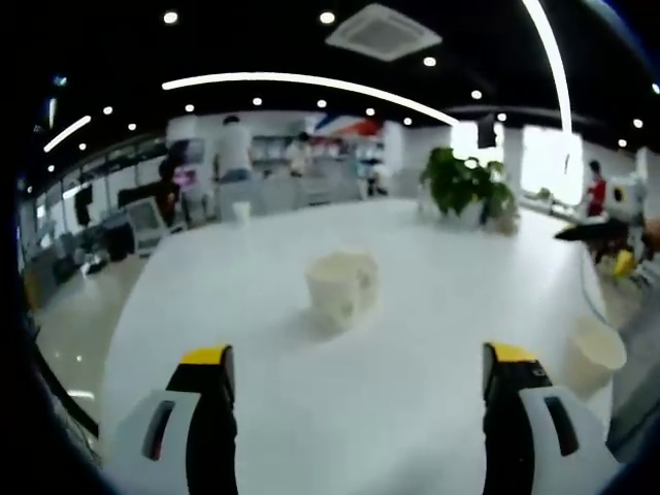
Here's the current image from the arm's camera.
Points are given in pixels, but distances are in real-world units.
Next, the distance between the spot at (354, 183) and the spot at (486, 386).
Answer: Straight line: 1947 millimeters.
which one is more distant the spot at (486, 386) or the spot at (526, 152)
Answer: I think the spot at (526, 152).
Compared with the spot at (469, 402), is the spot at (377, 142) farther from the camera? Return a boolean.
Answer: true
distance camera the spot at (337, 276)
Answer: The spot at (337, 276) sits about 259 millimeters away.
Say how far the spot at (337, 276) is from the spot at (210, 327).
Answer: Just about 206 millimeters.
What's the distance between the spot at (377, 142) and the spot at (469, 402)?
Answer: I'd say 6366 millimeters.
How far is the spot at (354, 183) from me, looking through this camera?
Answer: Estimated at 1896 millimeters.
